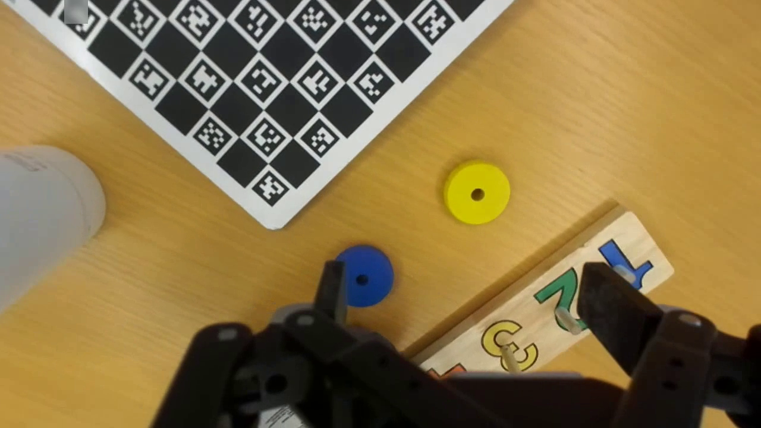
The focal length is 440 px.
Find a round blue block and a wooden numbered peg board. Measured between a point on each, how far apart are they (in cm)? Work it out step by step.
Round blue block: at (374, 283), depth ≈ 26.0 cm
Wooden numbered peg board: at (546, 303), depth ≈ 26.2 cm
Offset in the image plane ≈ 10.4 cm
Depth offset = 26.2 - 26.0 = 0.2 cm
Total distance = sqrt(offset in the image plane^2 + depth offset^2) = sqrt(10.4^2 + 0.2^2) = 10.4 cm
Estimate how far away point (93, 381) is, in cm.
28.8
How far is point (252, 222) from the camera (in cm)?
25.5
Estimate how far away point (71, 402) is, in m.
0.294
